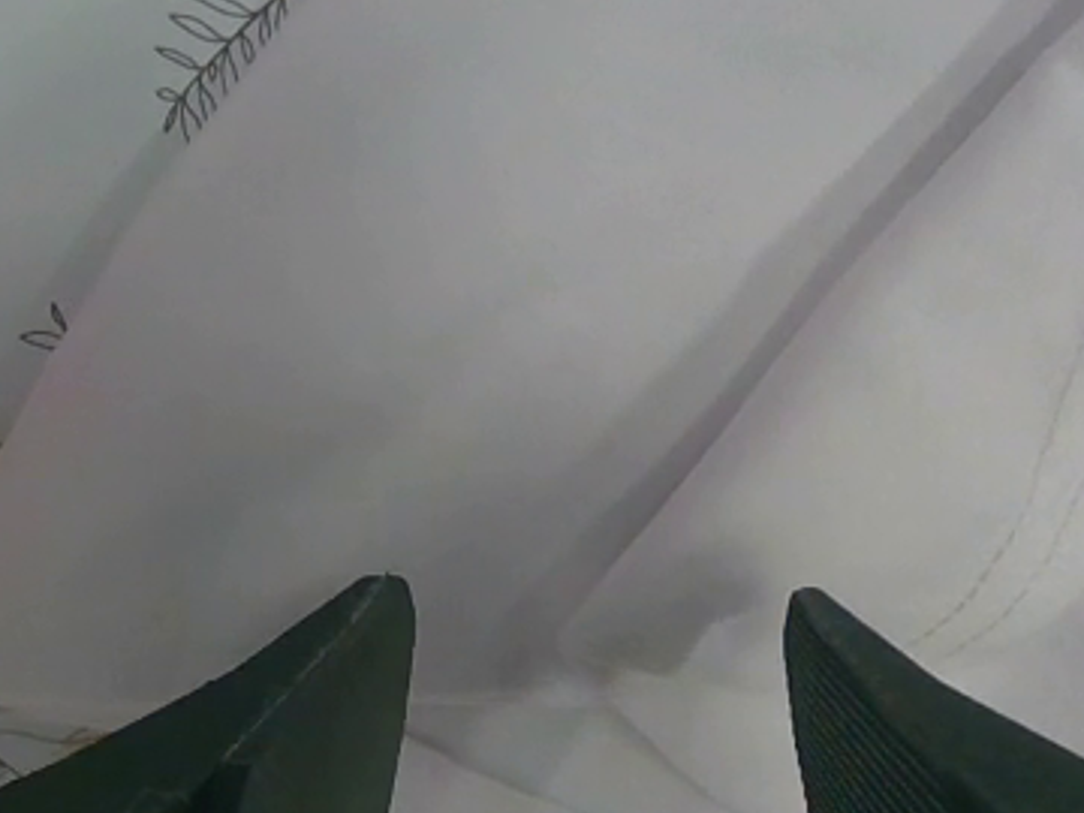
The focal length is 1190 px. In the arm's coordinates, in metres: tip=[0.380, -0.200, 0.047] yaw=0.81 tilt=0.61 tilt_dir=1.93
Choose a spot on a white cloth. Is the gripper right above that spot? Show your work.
White cloth: at (558, 296)
Where the gripper would land: (531, 520)
Error right in the picture ~ 0.004 m
Error up in the picture ~ 0.033 m
Picture right, in the arm's axes = (cos(yaw), sin(yaw)) = (cos(0.81), sin(0.81)) = (0.689, 0.724)
Picture up, in the arm's axes = (-sin(yaw), cos(yaw)) = (-0.724, 0.689)
Move = error right * picture right + error up * picture up = 0.004 * (0.689, 0.724) + 0.033 * (-0.724, 0.689) = (-0.021, 0.026) m
Target = tip + move = (0.380, -0.200) + (-0.021, 0.026) = (0.359, -0.174) m
Length of the move = sqrt((-0.021)**2 + 0.026**2) = 0.033 m
Lined up (within 0.02 m)? 0.033 >= 0.02, so no
